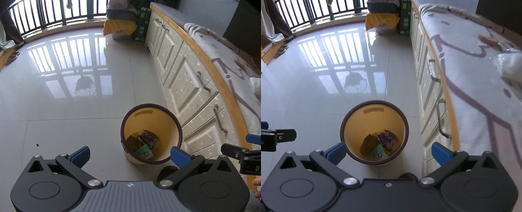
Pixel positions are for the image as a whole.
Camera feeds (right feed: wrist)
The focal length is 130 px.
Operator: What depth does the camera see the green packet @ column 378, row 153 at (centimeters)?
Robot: Looks like 58.7cm.
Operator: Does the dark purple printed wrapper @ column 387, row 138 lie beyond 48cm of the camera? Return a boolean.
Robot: true
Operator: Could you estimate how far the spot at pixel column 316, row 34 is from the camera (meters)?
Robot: 1.546m.
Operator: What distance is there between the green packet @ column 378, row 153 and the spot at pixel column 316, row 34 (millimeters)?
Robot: That's roughly 1939mm.
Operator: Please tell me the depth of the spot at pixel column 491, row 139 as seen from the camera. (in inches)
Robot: The camera is 5.2in from the spot at pixel column 491, row 139.
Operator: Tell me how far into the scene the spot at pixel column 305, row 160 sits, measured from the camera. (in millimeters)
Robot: Roughly 71mm.
